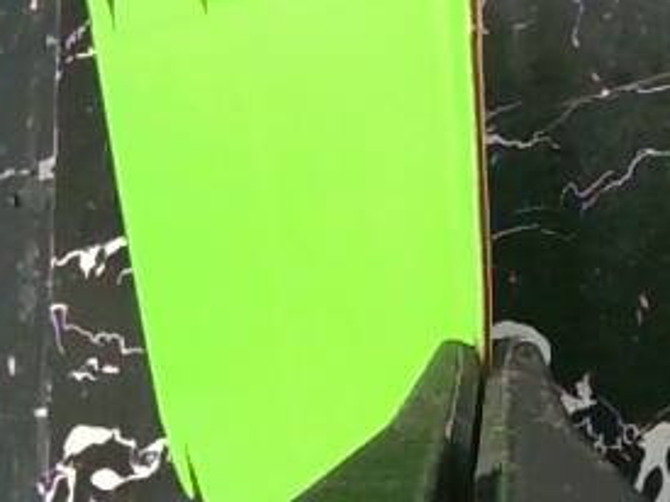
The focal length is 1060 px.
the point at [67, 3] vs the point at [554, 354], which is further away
The point at [67, 3].
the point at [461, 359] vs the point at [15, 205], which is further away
The point at [15, 205].
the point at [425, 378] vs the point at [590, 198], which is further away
The point at [590, 198].
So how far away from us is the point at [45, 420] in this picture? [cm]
Approximately 40.7 centimeters.
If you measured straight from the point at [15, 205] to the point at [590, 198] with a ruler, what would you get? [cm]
Approximately 26.2 centimeters.
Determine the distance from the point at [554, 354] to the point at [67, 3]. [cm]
Approximately 27.0 centimeters.
